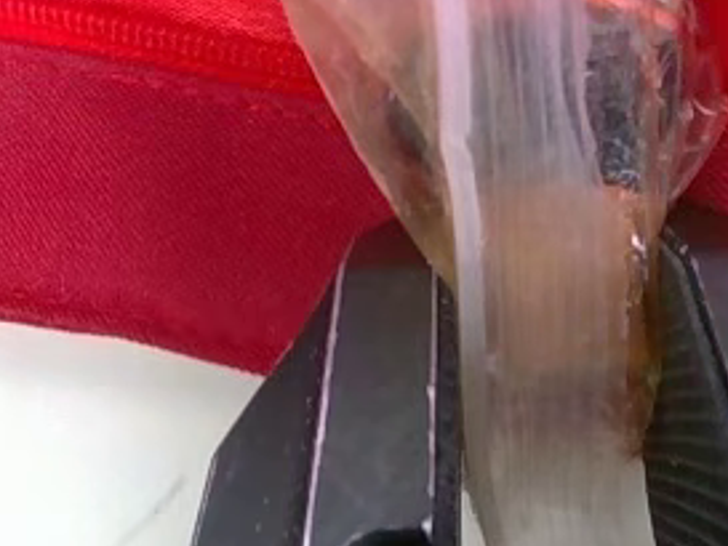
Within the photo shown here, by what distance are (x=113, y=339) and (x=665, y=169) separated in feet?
0.214

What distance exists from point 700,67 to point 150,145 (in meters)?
0.058

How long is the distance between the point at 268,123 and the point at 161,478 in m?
0.040

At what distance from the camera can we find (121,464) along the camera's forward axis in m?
0.116

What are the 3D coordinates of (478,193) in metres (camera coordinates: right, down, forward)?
(0.008, -0.006, 0.075)

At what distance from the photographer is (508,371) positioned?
79 mm

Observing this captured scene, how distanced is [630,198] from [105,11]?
61 millimetres

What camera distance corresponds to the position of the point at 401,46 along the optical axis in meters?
0.075

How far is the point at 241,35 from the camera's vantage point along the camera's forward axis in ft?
0.340

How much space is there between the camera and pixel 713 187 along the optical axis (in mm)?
87

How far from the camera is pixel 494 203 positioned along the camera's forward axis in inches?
2.94

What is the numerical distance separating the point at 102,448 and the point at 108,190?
2.8cm

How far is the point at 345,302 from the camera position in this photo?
75mm

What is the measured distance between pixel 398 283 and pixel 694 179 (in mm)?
29

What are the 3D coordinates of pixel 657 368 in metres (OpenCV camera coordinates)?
(0.022, 0.007, 0.079)

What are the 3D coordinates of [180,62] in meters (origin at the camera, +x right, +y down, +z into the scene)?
(-0.019, -0.022, 0.107)

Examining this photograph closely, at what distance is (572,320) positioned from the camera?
78mm

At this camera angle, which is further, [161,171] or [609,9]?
[161,171]

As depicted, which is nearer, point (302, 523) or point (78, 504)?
point (302, 523)

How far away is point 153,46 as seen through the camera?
107 mm
